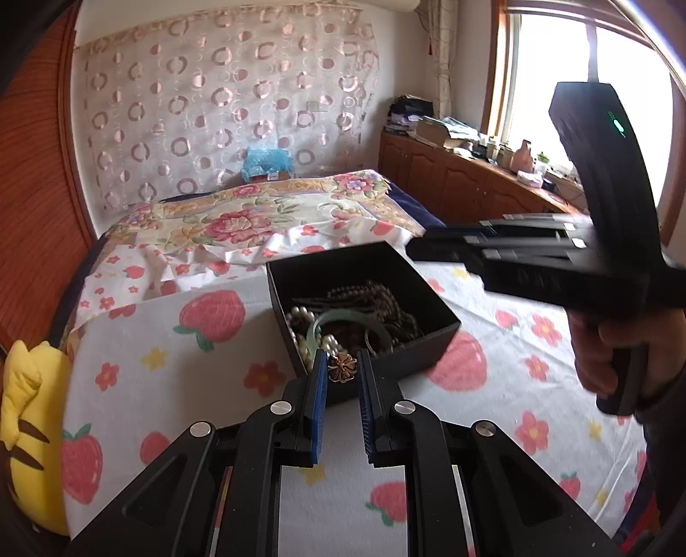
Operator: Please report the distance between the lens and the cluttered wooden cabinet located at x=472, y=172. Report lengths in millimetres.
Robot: 1310 mm.
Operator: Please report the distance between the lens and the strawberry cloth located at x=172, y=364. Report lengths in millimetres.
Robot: 204 mm.
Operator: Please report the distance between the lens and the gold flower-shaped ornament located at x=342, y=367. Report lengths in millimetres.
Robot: 128 mm.
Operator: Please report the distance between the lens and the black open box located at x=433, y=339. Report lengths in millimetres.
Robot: 184 mm.
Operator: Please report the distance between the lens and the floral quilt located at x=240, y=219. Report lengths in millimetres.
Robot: 1009 mm.
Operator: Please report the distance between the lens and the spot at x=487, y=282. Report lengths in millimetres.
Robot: 102 mm.
